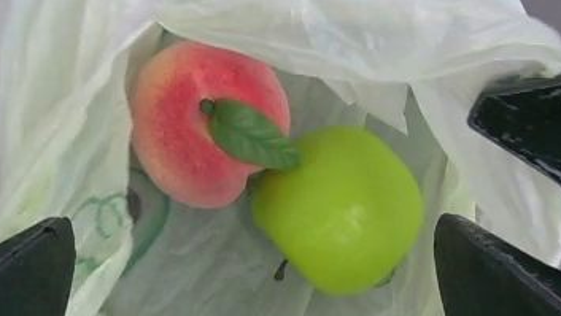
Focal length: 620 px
direction to move the green apple to reach the green leaf, left or right: left
The way the green leaf must go, vertically in the frame, to land at the green apple is down.
